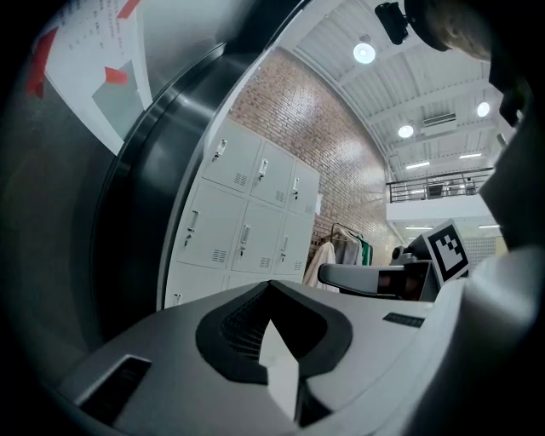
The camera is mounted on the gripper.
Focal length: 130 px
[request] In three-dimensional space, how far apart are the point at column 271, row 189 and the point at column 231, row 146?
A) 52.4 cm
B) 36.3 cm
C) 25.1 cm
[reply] B
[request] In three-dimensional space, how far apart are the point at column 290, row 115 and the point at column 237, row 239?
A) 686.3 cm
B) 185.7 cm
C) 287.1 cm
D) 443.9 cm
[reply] B
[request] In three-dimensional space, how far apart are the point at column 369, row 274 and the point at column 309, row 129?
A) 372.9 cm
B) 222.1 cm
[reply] B
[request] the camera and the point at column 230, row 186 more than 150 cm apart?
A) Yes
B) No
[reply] B
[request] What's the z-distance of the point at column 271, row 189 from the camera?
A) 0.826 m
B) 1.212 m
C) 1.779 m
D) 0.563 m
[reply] A
